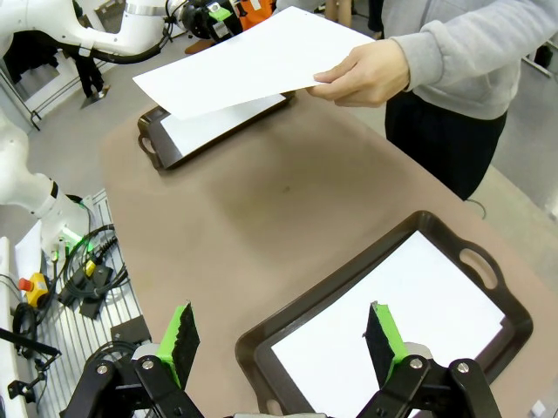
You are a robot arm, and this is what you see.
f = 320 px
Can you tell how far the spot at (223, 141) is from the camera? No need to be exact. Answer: around 73 cm
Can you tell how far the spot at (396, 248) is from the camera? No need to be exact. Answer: around 49 cm
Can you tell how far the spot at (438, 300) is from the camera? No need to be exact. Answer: around 43 cm
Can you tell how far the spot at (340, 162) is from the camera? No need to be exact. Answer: around 62 cm
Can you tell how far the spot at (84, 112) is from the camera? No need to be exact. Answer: around 288 cm
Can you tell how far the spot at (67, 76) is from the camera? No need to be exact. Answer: around 310 cm
